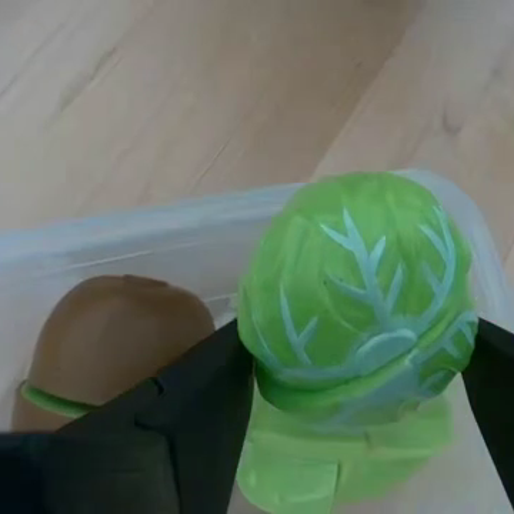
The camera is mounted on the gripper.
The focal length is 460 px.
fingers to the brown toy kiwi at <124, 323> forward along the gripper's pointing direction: 7 millimeters
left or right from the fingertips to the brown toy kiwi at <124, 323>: left
